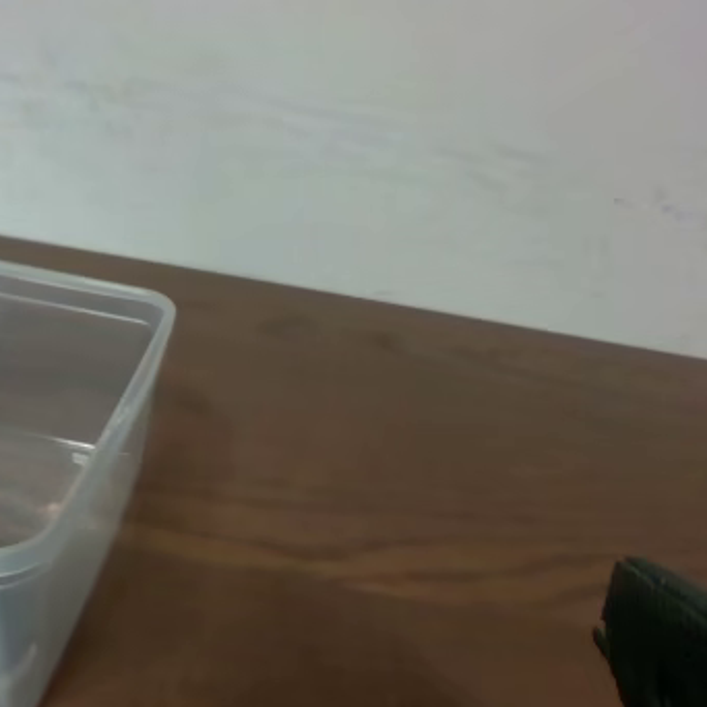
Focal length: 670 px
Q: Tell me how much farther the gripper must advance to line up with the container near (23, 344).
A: 252 mm
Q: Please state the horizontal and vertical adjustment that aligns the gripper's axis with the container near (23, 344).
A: Left by 134 mm / down by 63 mm
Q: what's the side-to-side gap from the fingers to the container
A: Left by 134 mm
